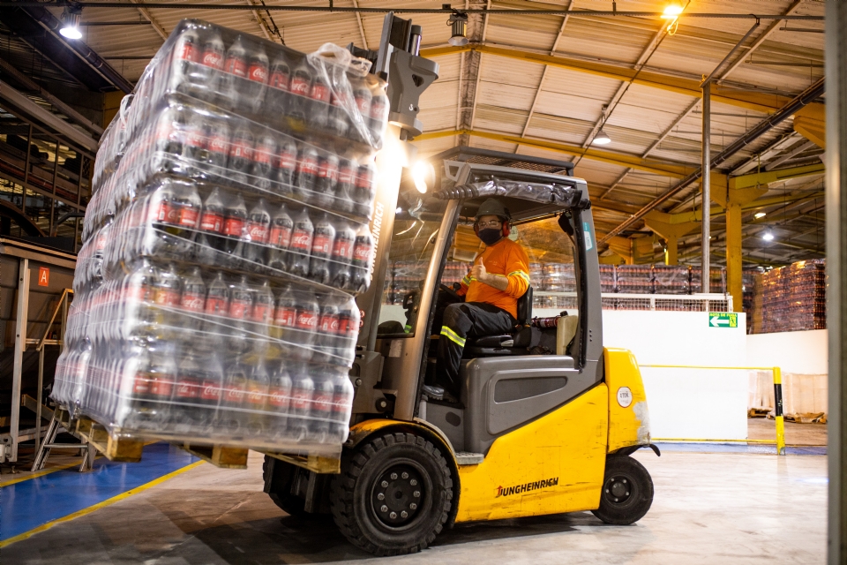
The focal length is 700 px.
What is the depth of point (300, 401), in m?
3.609
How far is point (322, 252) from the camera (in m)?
3.709
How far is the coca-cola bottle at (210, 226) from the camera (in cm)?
342.6
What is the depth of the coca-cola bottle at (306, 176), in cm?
368.0
